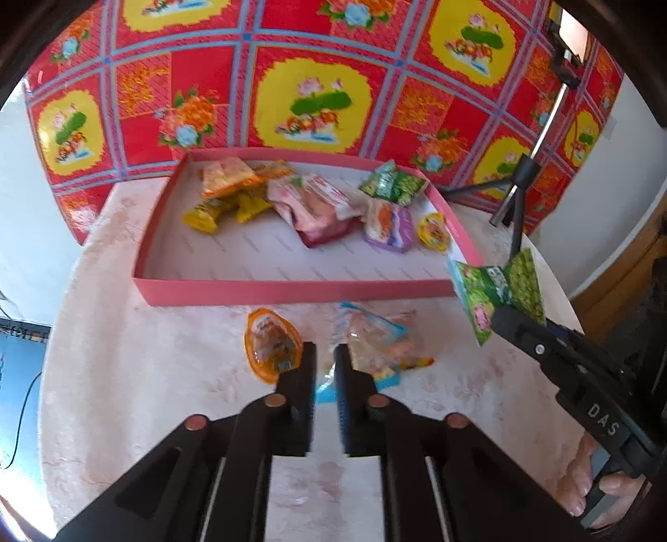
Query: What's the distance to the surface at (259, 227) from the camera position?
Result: Around 207 millimetres.
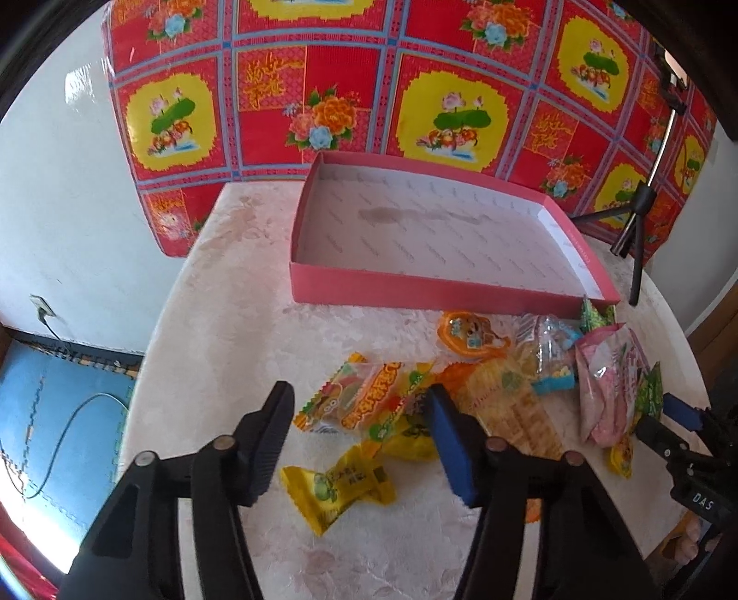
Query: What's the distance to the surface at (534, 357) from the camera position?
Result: Around 139 millimetres.
